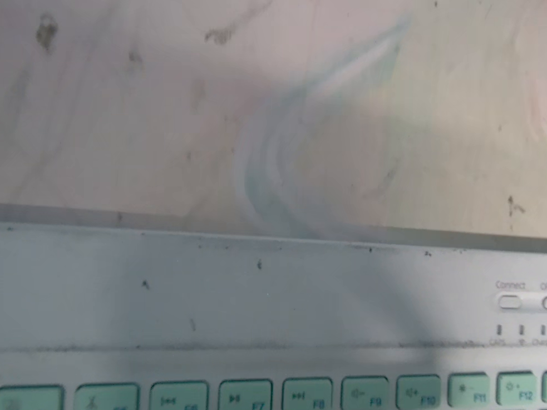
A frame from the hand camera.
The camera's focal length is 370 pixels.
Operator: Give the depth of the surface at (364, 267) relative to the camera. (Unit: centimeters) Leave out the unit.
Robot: 10
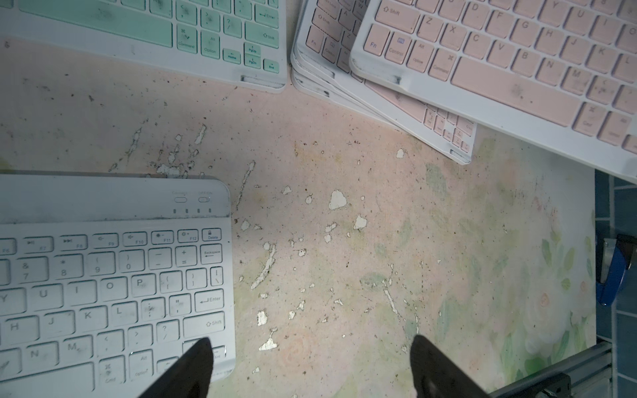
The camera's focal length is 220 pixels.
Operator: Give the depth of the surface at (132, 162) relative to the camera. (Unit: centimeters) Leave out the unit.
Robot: 16
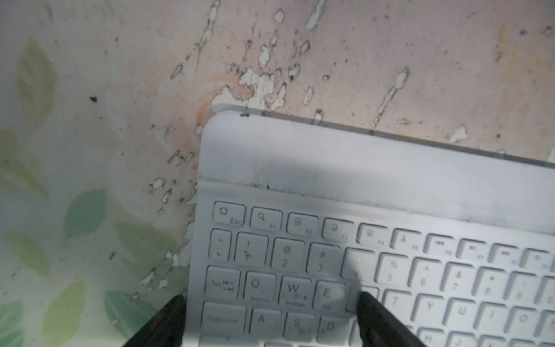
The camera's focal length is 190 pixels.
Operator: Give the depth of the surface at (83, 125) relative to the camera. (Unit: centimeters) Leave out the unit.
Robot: 8
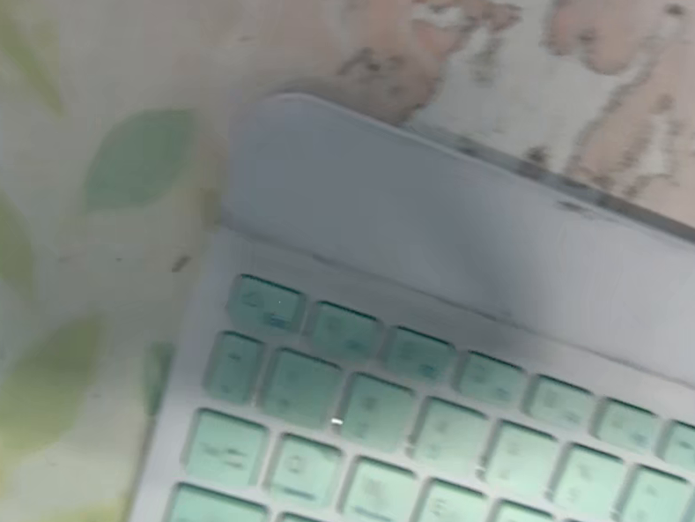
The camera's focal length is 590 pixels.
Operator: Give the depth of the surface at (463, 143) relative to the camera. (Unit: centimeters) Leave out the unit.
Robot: 12
